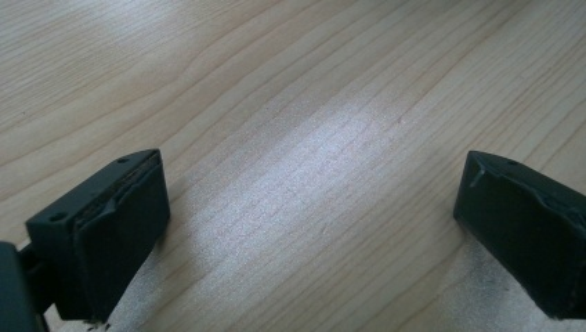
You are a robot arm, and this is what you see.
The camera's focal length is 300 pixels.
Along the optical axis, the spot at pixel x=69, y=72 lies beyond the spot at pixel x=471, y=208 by 4cm.
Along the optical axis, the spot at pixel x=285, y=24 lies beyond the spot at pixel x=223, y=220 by 3cm.
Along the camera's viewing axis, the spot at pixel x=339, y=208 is 10cm out.
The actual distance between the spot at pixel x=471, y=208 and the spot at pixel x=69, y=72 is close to 15cm.
